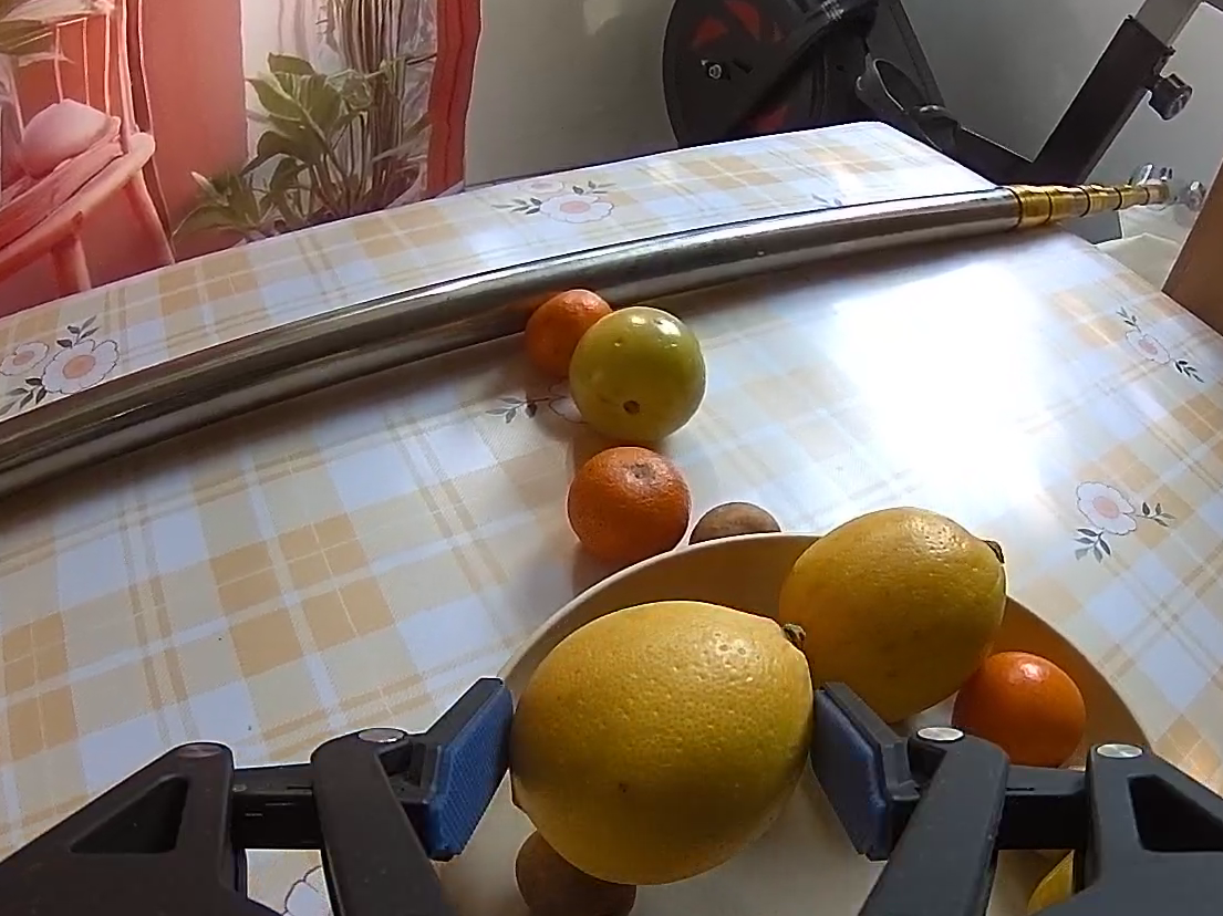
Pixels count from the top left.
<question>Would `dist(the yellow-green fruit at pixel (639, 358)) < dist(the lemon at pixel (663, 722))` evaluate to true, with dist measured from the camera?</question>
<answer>no</answer>
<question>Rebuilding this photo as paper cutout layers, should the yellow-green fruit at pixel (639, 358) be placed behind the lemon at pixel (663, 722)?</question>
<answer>yes</answer>
